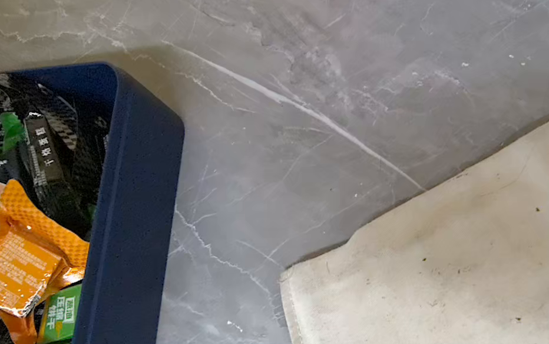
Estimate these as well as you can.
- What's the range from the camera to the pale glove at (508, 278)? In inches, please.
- 7.7 in
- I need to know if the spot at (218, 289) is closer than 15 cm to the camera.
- no
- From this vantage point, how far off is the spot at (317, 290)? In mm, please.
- 234 mm
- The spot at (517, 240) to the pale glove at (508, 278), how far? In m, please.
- 0.021 m
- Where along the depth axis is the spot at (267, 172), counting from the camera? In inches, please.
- 11.3 in
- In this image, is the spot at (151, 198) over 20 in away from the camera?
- no
